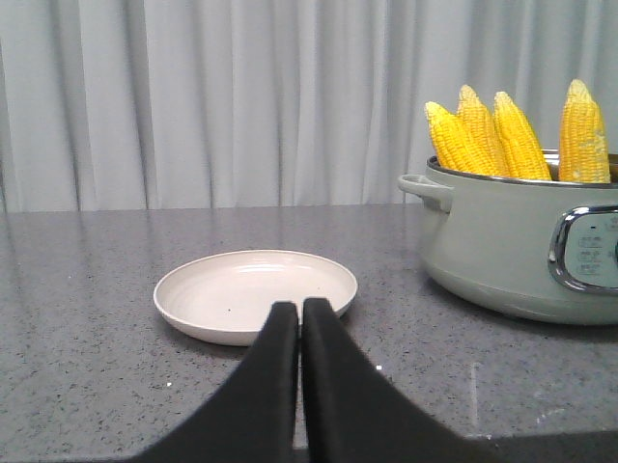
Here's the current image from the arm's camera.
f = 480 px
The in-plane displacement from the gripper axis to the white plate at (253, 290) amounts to 4 centimeters left and 19 centimeters down.
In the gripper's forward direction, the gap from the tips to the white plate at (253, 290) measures 33 centimeters.
